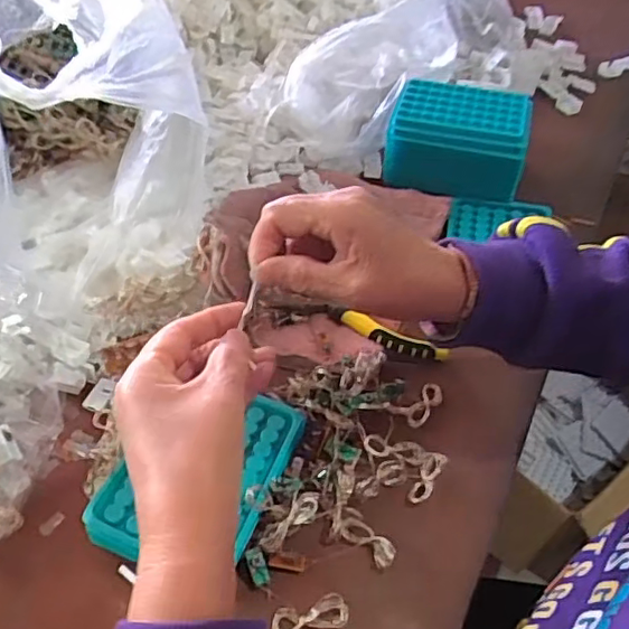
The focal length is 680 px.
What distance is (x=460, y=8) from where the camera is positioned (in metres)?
0.837

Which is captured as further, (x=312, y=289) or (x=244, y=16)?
(x=244, y=16)

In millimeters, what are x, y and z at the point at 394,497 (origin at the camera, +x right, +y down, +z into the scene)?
(54, 125, 459)

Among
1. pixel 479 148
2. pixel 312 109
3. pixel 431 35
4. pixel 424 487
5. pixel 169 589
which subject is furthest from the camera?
pixel 431 35

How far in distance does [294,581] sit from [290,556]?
1.5cm

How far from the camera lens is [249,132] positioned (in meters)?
0.705

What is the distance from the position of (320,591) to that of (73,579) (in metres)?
0.156

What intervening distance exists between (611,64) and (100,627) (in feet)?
2.943

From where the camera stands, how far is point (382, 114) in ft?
2.301

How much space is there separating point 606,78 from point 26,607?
2.912 ft

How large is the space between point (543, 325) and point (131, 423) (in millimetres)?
242

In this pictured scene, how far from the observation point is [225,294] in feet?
1.726

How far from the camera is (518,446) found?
0.497m

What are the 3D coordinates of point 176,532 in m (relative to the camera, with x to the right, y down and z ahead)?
(-0.056, 0.088, 0.273)

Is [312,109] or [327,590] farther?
[312,109]

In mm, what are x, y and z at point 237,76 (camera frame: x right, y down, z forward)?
(-91, -281, 799)

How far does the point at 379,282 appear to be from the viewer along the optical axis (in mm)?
353

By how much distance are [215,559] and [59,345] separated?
0.294m

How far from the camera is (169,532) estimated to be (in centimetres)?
27.3

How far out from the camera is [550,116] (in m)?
0.807

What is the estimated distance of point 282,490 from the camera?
0.439m

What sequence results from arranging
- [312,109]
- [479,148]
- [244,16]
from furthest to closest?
[244,16], [312,109], [479,148]

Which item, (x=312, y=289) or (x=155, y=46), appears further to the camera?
(x=155, y=46)
